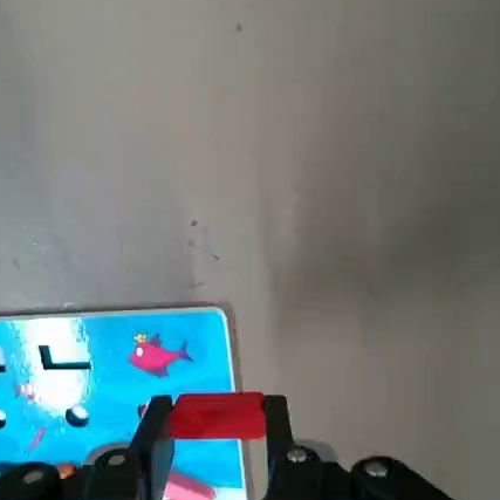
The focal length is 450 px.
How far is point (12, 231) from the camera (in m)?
0.21
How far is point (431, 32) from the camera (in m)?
0.17
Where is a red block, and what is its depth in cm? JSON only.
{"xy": [227, 415], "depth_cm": 15.2}
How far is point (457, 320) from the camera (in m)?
0.20
